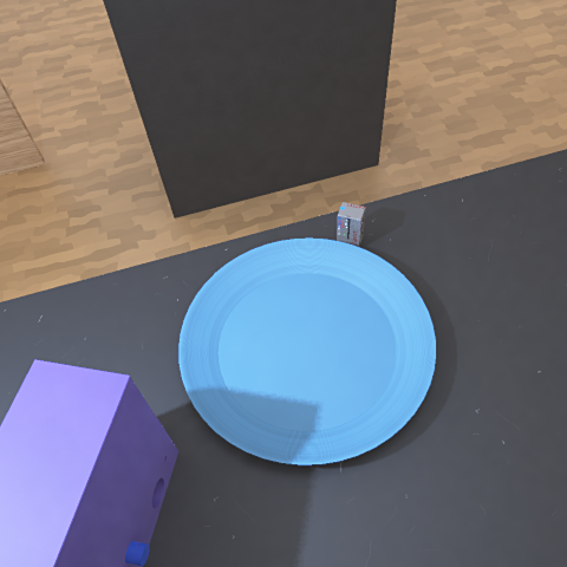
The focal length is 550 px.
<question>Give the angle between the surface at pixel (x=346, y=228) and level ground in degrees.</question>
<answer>90</answer>
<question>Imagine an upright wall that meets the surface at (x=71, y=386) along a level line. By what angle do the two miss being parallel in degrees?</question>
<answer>90</answer>
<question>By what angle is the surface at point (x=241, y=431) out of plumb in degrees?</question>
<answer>63</answer>
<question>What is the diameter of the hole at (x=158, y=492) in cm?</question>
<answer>2.5</answer>
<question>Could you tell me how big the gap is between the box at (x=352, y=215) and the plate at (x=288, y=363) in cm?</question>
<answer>1.3</answer>
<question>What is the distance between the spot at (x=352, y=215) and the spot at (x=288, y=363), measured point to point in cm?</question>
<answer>17.9</answer>
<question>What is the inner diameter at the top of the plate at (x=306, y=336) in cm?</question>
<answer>25.5</answer>
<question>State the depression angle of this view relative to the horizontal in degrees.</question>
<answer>55</answer>
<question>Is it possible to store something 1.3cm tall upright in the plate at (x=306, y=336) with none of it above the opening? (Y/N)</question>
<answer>Y</answer>
